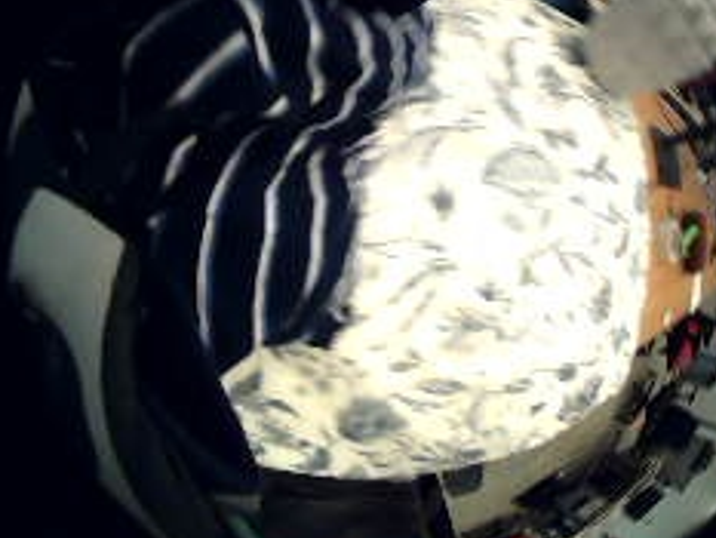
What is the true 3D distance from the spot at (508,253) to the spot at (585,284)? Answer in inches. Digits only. 3.5
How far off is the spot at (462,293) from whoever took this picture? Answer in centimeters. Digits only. 18.7
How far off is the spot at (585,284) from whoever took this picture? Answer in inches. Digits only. 6.2
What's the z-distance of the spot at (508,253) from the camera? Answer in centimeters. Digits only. 17.7
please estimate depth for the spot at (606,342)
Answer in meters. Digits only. 0.152
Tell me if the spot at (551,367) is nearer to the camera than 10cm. No
